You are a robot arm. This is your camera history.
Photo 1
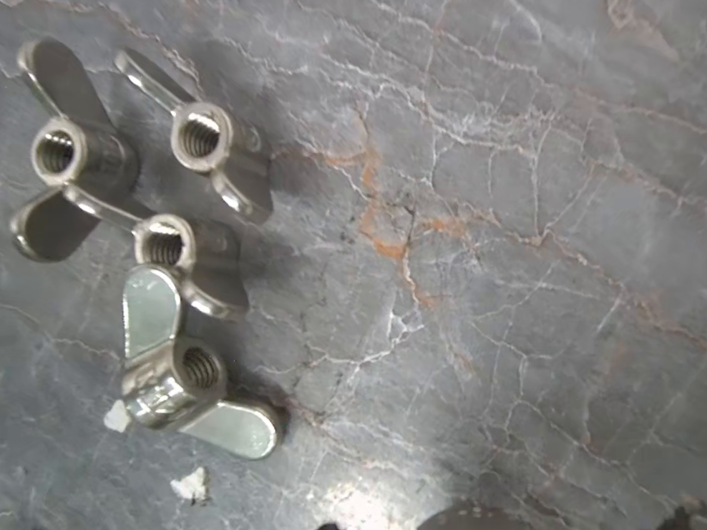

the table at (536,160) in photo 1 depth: 12.2 centimetres.
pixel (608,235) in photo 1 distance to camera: 11.3 centimetres.
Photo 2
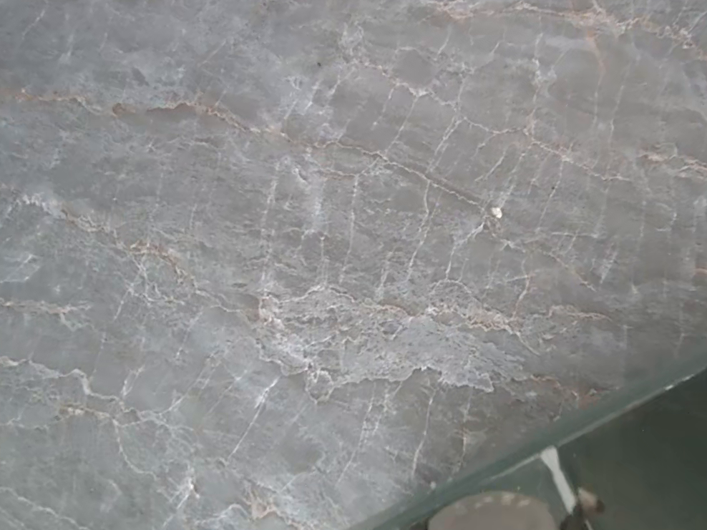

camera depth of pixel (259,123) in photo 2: 23.2 centimetres.
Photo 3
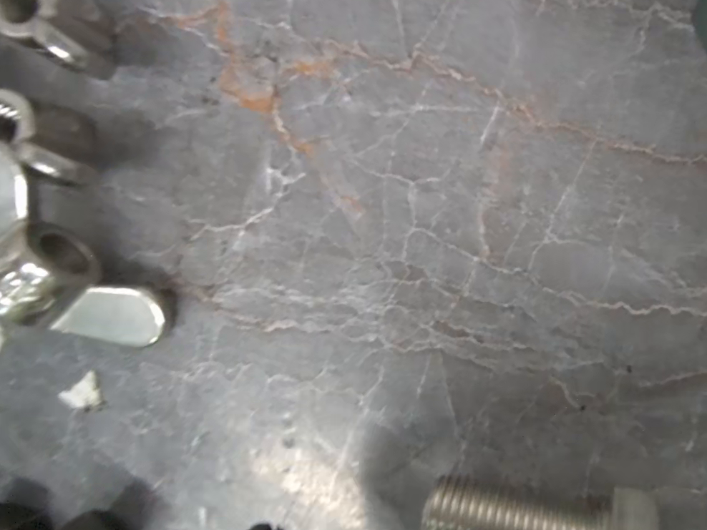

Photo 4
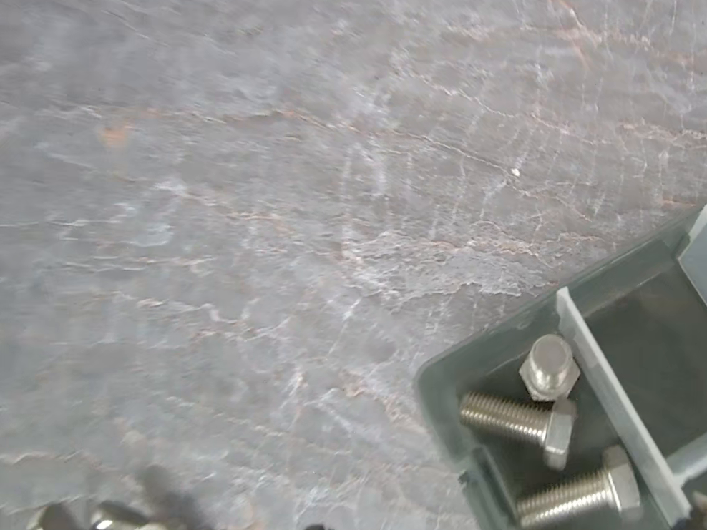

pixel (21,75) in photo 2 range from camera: 28.1 centimetres.
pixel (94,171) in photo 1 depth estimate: 16.1 centimetres.
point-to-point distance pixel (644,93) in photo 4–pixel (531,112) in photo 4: 6.4 centimetres.
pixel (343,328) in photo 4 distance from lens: 25.6 centimetres.
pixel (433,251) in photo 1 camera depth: 13.2 centimetres.
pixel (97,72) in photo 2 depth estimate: 26.8 centimetres.
